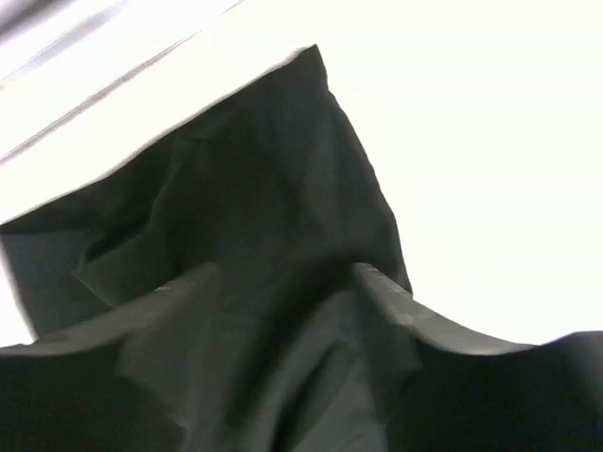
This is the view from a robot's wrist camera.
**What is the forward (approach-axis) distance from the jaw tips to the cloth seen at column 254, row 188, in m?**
0.042 m

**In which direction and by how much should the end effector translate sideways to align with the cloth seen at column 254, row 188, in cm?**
Left: 1.7 cm

